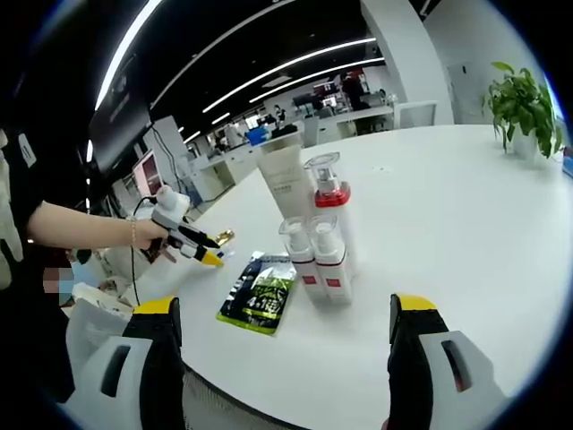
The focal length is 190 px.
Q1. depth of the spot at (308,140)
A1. About 215.8 centimeters.

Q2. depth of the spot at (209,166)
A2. About 334.3 centimeters.

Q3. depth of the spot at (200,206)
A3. About 366.6 centimeters.

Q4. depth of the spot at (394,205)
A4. About 34.2 centimeters.

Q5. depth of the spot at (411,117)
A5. About 87.0 centimeters.

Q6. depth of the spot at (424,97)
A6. About 165.2 centimeters.

